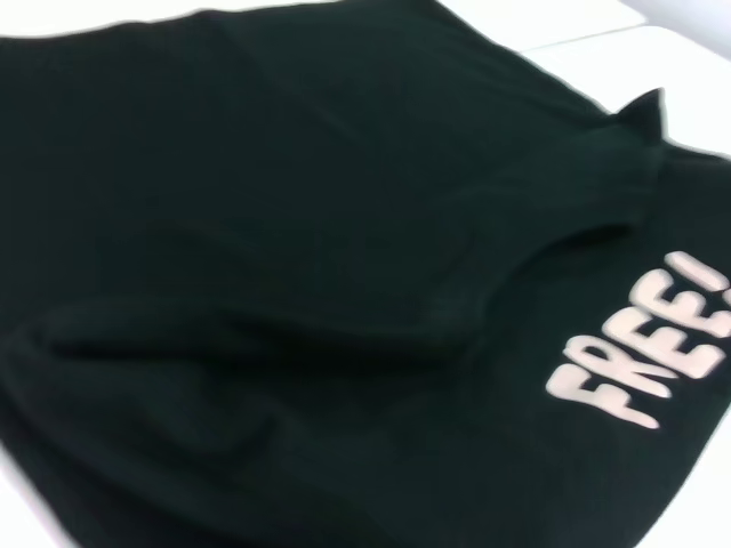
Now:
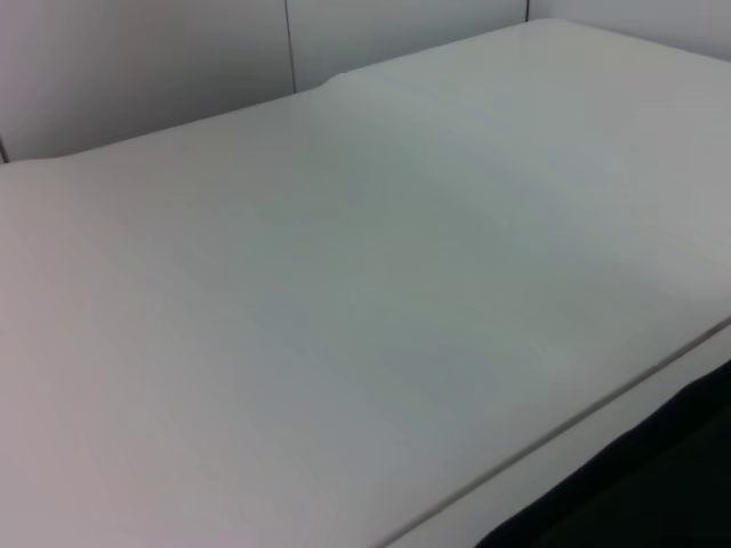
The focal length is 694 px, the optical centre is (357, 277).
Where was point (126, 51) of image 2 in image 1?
out of view
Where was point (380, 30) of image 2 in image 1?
out of view
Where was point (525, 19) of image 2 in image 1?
out of view
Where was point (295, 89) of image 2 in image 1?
out of view
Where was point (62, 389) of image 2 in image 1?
out of view
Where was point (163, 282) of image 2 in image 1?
out of view
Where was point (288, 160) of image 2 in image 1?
out of view
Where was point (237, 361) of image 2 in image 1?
out of view
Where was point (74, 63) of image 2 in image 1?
out of view
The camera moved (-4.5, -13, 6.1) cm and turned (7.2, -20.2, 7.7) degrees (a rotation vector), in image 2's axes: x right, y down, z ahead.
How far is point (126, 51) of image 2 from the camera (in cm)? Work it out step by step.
In image 1: out of view, so can't triangulate
Depth ≈ 72.1 cm
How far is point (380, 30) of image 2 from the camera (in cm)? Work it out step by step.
In image 1: out of view, so can't triangulate
Depth ≈ 89.0 cm
